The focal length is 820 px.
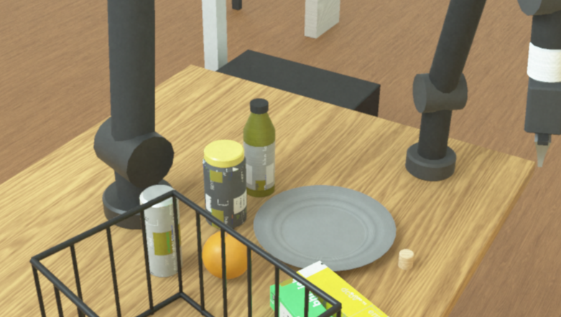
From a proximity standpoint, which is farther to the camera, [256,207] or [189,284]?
[256,207]

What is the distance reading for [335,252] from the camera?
1242 mm

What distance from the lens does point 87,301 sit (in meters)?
1.15

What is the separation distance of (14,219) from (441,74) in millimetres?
724

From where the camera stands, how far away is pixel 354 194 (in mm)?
1355

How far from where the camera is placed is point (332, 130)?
1.56 m

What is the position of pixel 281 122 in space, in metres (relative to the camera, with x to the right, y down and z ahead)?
(0.003, -0.070, 1.586)

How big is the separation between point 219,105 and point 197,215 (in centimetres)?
63.3

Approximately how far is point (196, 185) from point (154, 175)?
0.15 m

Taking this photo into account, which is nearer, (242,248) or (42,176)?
(242,248)

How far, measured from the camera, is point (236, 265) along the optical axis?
45.61 inches

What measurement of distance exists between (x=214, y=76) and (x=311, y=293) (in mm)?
756

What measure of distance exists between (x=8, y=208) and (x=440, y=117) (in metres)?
0.73

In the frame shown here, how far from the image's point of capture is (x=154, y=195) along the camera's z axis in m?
1.14

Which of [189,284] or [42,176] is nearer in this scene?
[189,284]

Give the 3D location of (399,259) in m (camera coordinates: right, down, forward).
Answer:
(0.177, 0.151, 1.215)

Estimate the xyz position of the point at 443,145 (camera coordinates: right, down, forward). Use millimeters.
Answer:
(280, -22, 1399)

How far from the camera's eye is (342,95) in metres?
2.90

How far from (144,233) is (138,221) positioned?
9.10 inches

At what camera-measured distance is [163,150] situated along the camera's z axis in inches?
49.30

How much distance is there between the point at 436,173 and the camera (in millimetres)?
1403
